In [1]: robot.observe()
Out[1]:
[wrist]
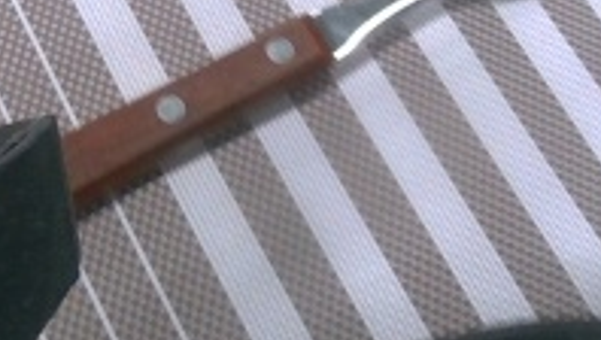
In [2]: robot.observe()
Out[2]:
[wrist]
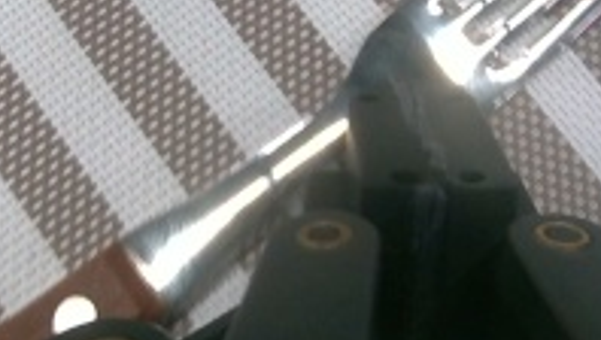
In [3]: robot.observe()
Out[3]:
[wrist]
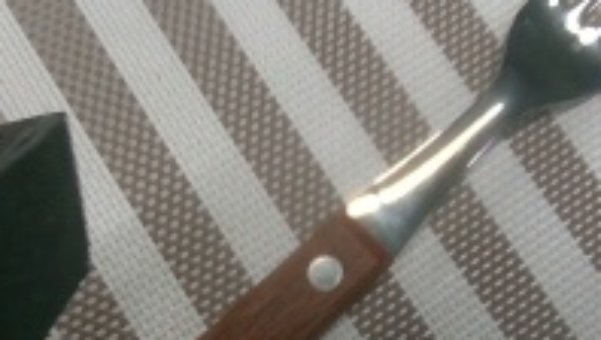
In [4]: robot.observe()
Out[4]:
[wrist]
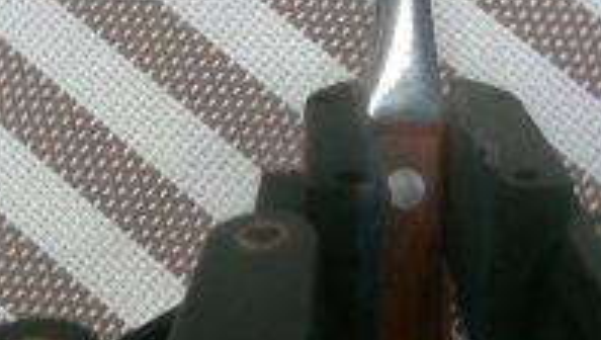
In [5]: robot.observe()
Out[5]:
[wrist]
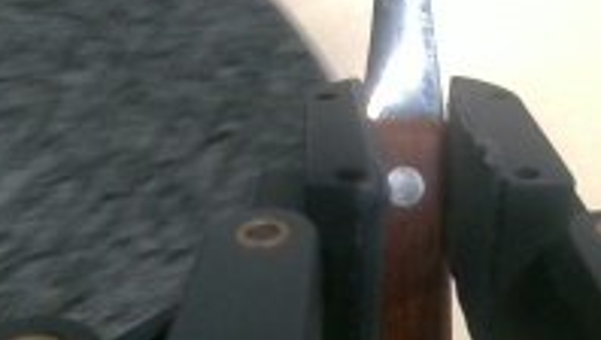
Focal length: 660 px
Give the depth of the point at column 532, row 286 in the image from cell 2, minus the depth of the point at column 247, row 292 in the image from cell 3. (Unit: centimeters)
-5.2
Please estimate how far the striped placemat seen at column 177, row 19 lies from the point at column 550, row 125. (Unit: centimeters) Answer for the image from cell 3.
7.8
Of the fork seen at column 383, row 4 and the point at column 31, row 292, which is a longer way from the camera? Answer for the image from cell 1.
fork seen at column 383, row 4
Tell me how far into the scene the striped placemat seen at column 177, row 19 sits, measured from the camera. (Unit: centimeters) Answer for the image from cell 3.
13.5
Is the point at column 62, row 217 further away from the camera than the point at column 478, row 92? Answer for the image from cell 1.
no
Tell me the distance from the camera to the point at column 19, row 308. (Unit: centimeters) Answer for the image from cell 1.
7.8
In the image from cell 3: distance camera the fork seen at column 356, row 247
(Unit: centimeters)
12.3
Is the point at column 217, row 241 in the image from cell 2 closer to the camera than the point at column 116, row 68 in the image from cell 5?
yes
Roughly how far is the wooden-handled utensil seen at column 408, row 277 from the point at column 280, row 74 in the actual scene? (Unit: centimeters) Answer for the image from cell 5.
6.4
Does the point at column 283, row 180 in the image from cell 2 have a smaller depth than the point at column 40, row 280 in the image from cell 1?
no
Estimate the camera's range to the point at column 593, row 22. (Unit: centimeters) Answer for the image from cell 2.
11.3
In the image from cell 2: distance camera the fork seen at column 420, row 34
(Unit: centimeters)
11.3
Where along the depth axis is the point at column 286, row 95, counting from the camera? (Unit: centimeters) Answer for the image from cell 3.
13.1
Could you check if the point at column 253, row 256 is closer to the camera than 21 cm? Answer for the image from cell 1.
yes
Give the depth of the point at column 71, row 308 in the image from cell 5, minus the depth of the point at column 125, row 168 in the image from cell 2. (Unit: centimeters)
2.1
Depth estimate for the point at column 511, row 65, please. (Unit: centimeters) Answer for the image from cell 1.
15.8
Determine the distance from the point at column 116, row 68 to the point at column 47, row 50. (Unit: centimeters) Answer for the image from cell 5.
1.4
